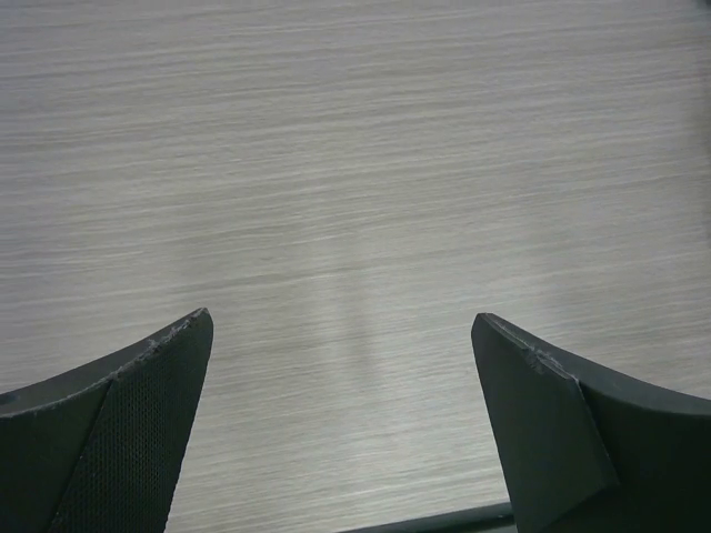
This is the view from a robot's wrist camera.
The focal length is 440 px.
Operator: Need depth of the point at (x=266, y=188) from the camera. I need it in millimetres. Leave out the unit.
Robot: 420
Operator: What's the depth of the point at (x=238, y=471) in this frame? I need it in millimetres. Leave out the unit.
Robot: 375
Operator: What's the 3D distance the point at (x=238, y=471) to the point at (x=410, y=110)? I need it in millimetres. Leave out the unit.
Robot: 379
